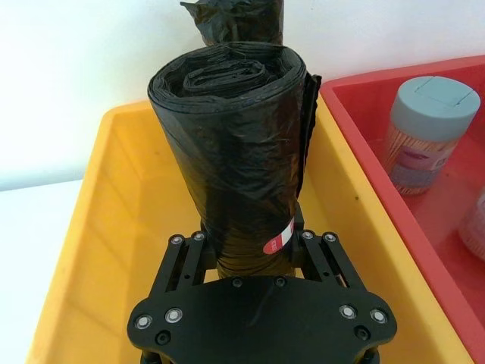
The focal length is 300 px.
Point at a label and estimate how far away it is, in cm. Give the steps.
Location: (280, 240)
Edges: (265, 253), (293, 227)
Apparent size = √((293 − 265)² + (253 − 227)²) = 38 px
Real size ≈ 1.8 cm
Depth = focal length × real size / apparent size = 300 × 1.8 / 38 = 14.2 cm
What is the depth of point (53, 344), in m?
0.13
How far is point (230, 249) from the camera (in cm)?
14.0
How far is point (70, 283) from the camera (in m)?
0.15
